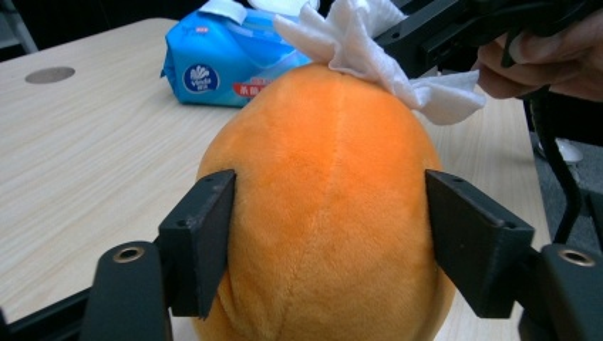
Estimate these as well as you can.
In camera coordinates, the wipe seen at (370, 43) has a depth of 108 mm.
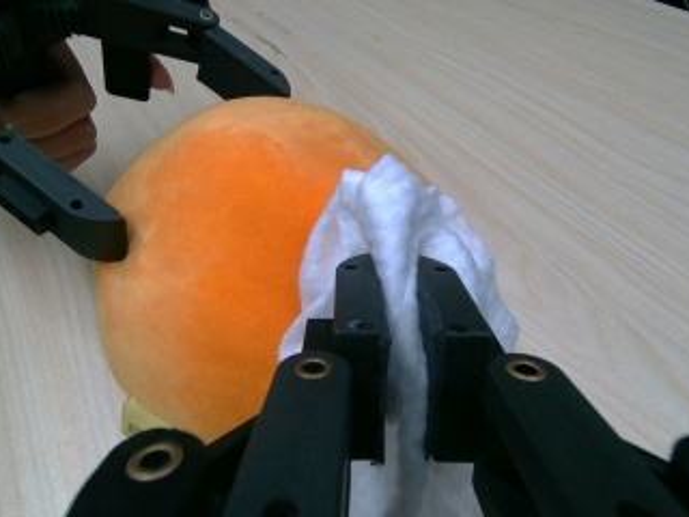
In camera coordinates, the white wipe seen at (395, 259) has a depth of 96 mm.
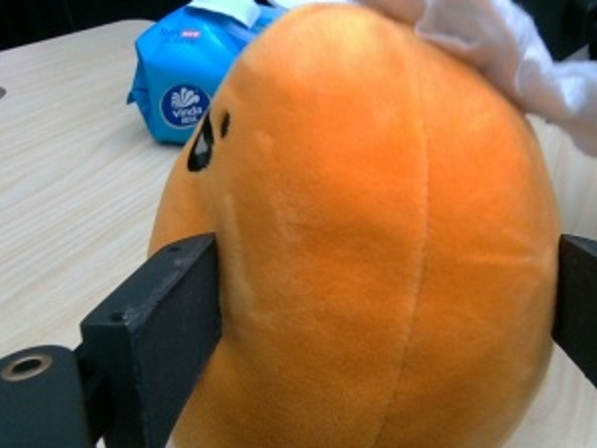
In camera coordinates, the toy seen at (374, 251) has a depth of 71 mm.
